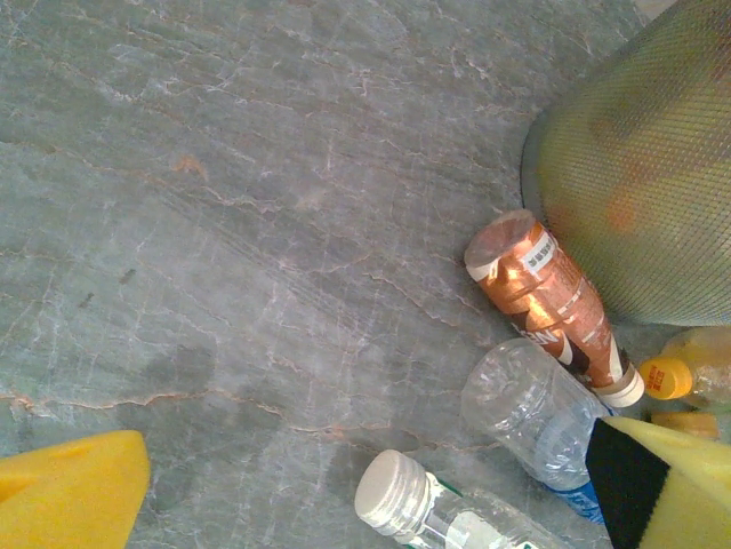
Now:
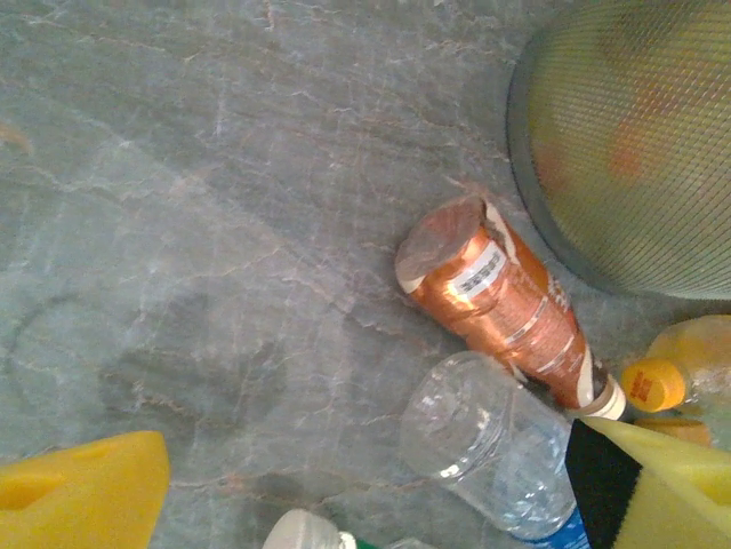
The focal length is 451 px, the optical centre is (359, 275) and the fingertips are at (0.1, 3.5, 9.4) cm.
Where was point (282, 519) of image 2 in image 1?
[378, 457]
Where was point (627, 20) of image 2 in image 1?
[611, 112]
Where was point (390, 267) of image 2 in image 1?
[451, 273]
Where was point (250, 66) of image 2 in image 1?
[350, 121]
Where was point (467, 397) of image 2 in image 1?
[517, 375]
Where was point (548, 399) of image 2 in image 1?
[582, 380]
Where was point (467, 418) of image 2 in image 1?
[517, 389]
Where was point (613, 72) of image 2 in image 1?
[604, 150]
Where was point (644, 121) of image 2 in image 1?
[633, 184]
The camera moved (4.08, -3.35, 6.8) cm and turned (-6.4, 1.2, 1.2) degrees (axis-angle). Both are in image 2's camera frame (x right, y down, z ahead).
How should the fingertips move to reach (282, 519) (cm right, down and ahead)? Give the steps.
In image 1: (378, 457)
Lens distortion: small
Corrected for the turn = (378, 457) rotated by (6.4, -1.2, -1.2) degrees = (371, 400)
Parallax in y = 400 - 519 = -119 px
Pixels from centre = 400 - 275 = 125 px
Depth = (focal length × move down - pixels from centre × move ahead) / parallax = (451 × (-3.35) - 125 × 6.8) / (-119) = (-1510.85 - 850) / (-119) = -2360.85 / (-119) = 19.8 cm
Right of the camera = (x - centre x) × depth / focal length = (282 - 359) × 19.8 / 451 = -3.4 cm
Down from the camera = (y - centre y) × depth / focal length = (519 - 275) × 19.8 / 451 = 10.7 cm
From the fingertips = (right, down, depth) - fingertips = (-3.4, 10.7, 19.8) - (0.1, 3.5, 9.4) = (-3.5, 7.2, 10.4) cm
Between the fingers? no
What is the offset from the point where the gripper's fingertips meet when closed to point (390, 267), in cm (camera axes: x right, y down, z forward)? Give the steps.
In image 1: (451, 273)
Lens distortion: small
Corrected for the turn = (451, 273) rotated by (6.4, -1.2, -1.2) degrees = (441, 221)
Parallax in x = 441 - 390 = 51 px
Pixels from centre = 441 - 359 = 82 px
Depth = (focal length × move right - pixels from centre × move ahead) / parallax = (451 × 4.08 - 82 × 6.8) / 51 = (1840.08 - 557.6) / 51 = 1282.48 / 51 = 25.1 cm
Right of the camera = (x - centre x) × depth / focal length = (390 - 359) × 25.1 / 451 = 1.7 cm
Down from the camera = (y - centre y) × depth / focal length = (267 - 275) × 25.1 / 451 = -0.4 cm
From the fingertips = (right, down, depth) - fingertips = (1.7, -0.4, 25.1) - (0.1, 3.5, 9.4) = (1.6, -3.9, 15.7) cm
Between the fingers? no
